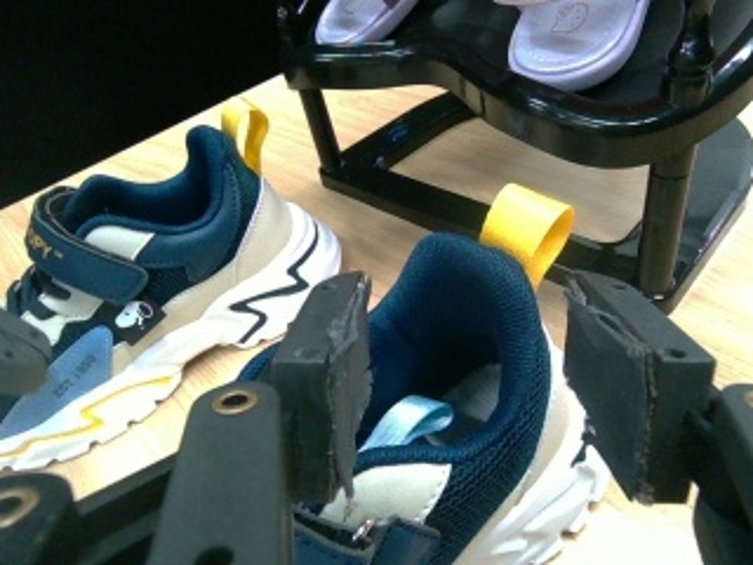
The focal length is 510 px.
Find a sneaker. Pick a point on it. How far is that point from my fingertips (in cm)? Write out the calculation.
Where the fingertips would meet: at (465, 311), depth: about 11.2 cm
Sneaker: at (182, 262), depth: about 23.6 cm
Ahead = object depth - fingertip depth = 23.6 - 11.2 = 12.4 cm
Right of the fingertips: about -12.1 cm
Down from the fingertips: about -1.5 cm
Distance = sqrt(ahead^2 + right^2 + down^2) = sqrt(12.4^2 + (-12.1)^2 + (-1.5)^2) = 17.4 cm
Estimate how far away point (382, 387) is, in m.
0.177
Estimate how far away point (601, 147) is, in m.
0.195
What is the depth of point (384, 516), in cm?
11.3
